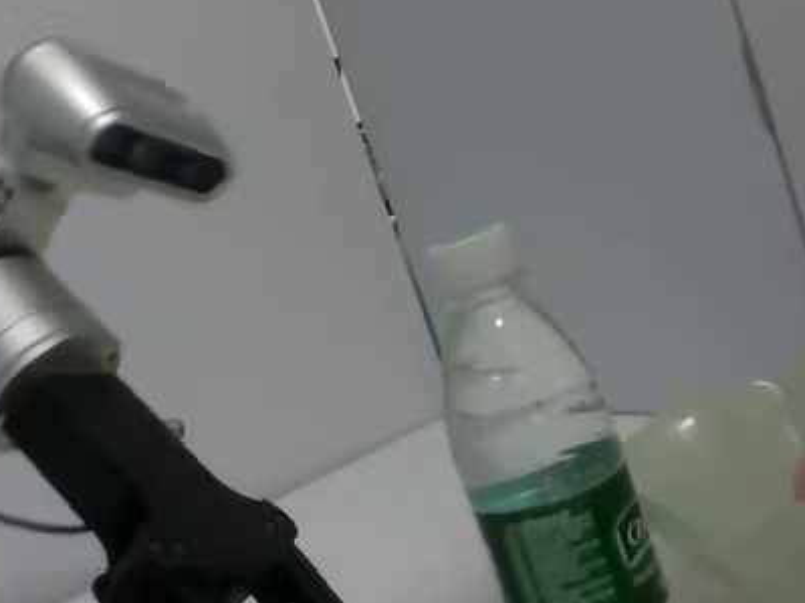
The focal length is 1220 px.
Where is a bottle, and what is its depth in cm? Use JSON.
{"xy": [537, 452], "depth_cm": 42.3}
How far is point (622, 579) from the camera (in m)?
0.427
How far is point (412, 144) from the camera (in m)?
0.916
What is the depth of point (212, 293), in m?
0.900
